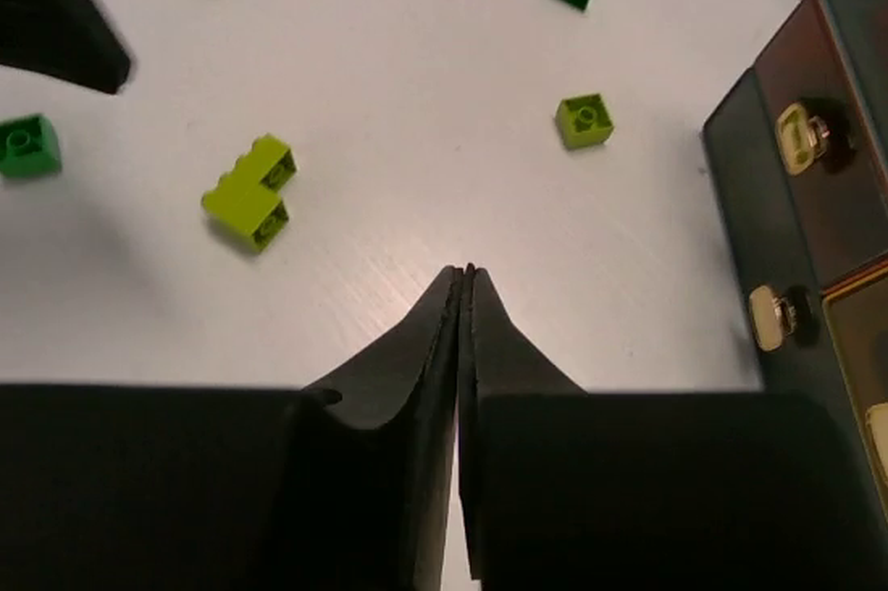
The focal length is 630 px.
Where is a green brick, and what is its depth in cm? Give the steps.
Pixel: (23, 146)
Edges: (18, 118), (30, 176)
Span in pixels = sqrt((30 - 18)^2 + (176 - 118)^2) = 59 px
Real span: about 3.8 cm
Distance = focal length * real span / span in pixels = 630 * 3.8 / 59 = 40.6 cm
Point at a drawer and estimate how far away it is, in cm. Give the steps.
Pixel: (837, 186)
Edges: (782, 152), (861, 128)
Span in pixels = sqrt((861 - 782)^2 + (152 - 128)^2) = 83 px
Real span: about 4.7 cm
Distance = focal length * real span / span in pixels = 630 * 4.7 / 83 = 35.7 cm
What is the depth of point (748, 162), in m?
0.431
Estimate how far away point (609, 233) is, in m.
0.451
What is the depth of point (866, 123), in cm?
32.1
